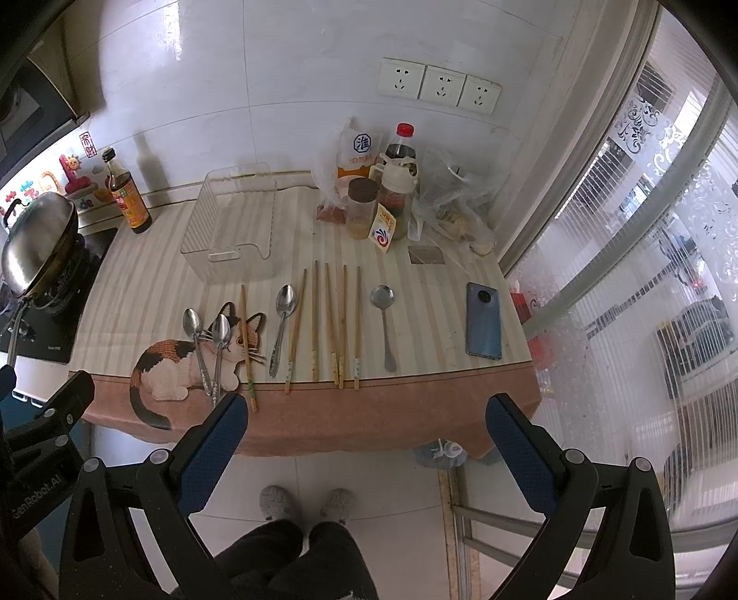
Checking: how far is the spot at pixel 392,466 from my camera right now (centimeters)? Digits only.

106.3

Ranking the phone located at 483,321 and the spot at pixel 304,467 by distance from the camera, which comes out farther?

spot at pixel 304,467

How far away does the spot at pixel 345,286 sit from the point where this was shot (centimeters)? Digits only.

51.6

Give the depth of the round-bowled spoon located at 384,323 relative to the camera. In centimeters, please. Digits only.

49.1

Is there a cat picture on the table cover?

Yes, a cat is pictured on the table cover.

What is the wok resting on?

The black stove

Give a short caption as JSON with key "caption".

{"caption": "Robot grippers facing a kitchen counter with utensils laid out"}

